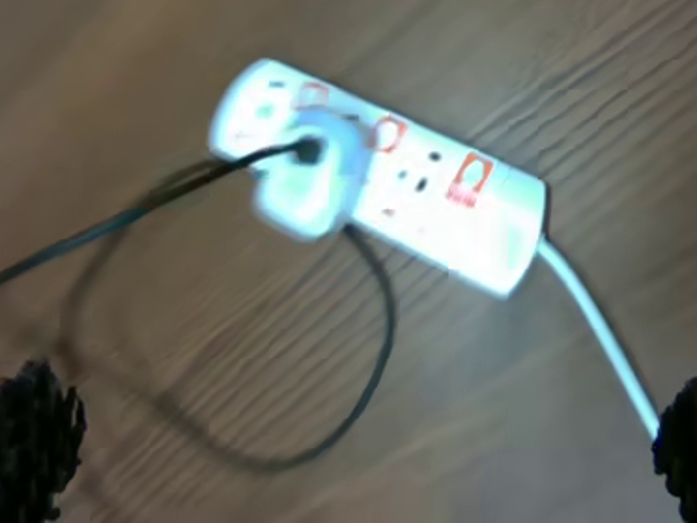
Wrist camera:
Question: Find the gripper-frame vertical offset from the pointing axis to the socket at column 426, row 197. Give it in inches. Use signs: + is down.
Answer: 3.0

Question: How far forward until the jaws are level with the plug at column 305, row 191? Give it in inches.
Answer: 8.8

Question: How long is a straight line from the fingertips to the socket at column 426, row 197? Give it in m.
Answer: 0.247

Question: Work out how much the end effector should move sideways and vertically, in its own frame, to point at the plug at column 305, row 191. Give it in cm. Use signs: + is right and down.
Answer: [-4.3, 6.8]

